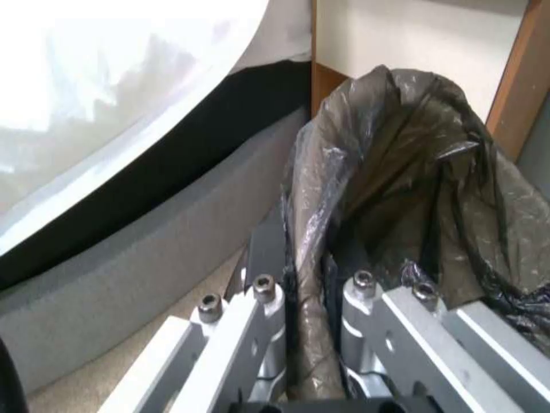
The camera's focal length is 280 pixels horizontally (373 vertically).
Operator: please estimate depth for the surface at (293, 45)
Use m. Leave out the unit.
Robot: 0.589
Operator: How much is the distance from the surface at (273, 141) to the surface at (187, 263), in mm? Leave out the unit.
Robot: 289
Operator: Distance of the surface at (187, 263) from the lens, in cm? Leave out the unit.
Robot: 60.6
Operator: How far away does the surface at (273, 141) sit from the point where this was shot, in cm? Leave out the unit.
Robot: 67.7
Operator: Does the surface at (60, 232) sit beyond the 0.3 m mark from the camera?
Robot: Yes.
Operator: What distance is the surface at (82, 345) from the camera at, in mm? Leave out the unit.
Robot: 519
